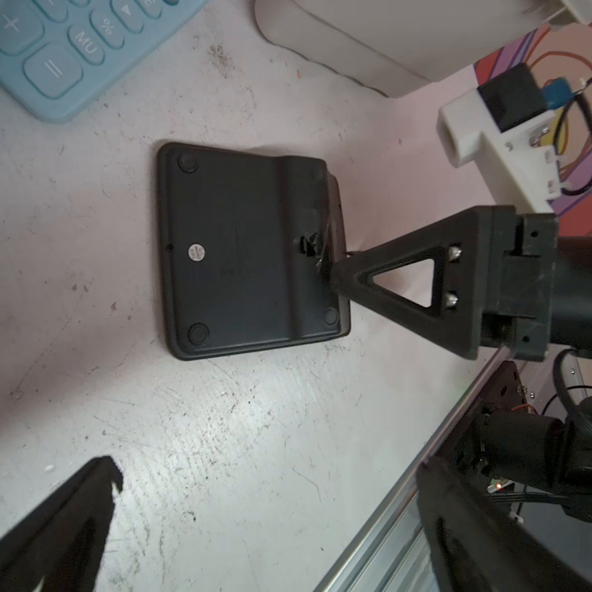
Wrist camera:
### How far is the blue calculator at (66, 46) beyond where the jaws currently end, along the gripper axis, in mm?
approx. 130 mm

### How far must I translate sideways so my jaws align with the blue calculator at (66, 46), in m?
left 0.095 m

